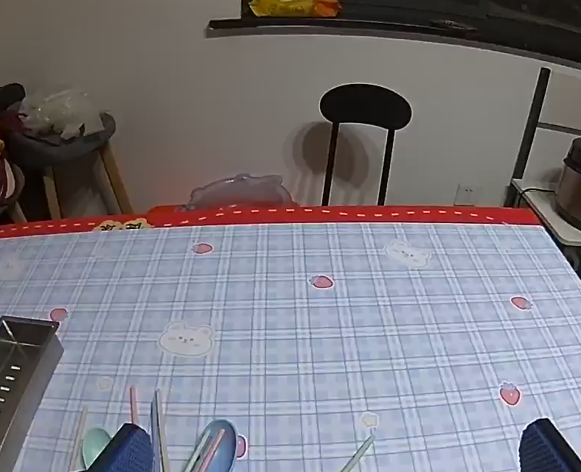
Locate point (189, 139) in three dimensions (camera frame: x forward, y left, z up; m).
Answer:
(1.404, 0.321, 0.311)

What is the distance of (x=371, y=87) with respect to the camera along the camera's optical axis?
1144mm

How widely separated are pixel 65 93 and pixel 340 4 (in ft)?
2.58

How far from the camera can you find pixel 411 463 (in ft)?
1.22

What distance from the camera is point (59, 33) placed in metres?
1.17

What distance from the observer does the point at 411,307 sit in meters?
0.54

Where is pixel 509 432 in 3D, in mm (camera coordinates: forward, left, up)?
(389, -220, -195)

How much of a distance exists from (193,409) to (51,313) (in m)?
0.26

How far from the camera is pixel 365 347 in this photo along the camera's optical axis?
491 mm

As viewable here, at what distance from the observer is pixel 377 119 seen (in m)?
1.18

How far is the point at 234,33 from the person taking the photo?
1.22 meters

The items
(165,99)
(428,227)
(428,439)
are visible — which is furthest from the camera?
(165,99)

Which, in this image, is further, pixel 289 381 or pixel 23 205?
pixel 23 205

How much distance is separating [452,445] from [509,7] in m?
1.47

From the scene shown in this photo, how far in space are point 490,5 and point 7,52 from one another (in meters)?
1.57

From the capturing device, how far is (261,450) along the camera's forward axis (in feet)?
1.28

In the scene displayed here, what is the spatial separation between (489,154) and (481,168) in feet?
0.21

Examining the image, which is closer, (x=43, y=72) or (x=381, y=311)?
(x=381, y=311)

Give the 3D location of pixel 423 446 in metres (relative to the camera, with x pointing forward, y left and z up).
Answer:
(0.386, -0.126, -0.200)

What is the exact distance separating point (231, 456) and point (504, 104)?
139.9cm

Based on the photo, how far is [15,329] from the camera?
480 mm

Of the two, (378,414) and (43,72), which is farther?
(43,72)

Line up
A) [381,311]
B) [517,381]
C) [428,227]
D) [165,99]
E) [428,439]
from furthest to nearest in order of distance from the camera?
[165,99]
[428,227]
[381,311]
[517,381]
[428,439]
